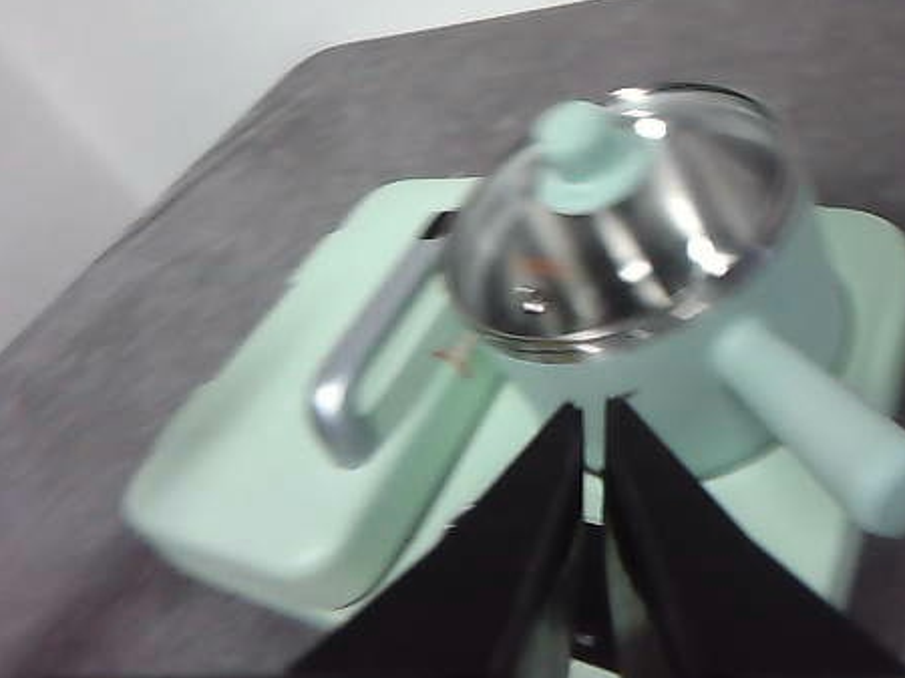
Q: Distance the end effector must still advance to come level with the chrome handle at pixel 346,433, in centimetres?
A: approx. 23.0 centimetres
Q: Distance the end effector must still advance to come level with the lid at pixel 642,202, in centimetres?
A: approx. 22.7 centimetres
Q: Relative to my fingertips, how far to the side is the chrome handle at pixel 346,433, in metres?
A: left: 0.106 metres
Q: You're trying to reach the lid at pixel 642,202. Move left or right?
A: right
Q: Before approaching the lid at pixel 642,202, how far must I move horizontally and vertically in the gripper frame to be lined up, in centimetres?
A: right: 2.0 centimetres, down: 5.1 centimetres
